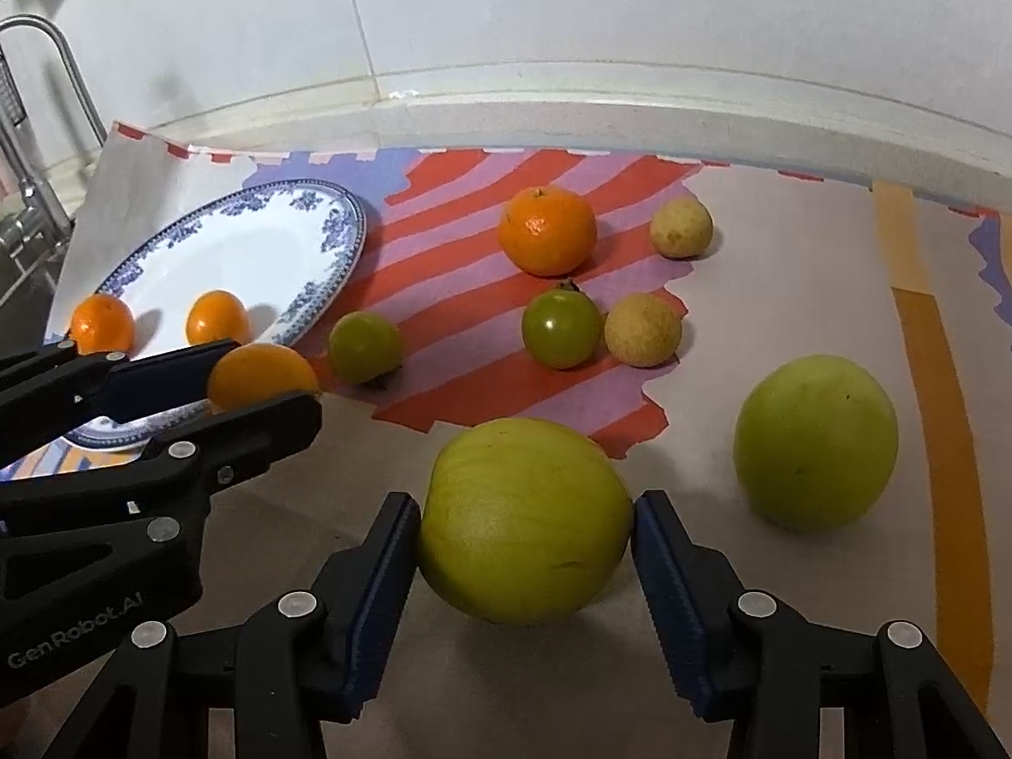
1. Counting pixel rows from the top of the image, which of the big yellow-green fruit at pixel (529,507) or the pale small fruit at pixel (644,330) has the higher row index? Return JSON.
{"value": "the big yellow-green fruit"}
2. If this were one lens of a stereo pair, which would show the smaller disparity between left and right images: the pale small fruit at pixel (644,330) or the big yellow-green fruit at pixel (529,507)? Return JSON.
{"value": "the pale small fruit"}
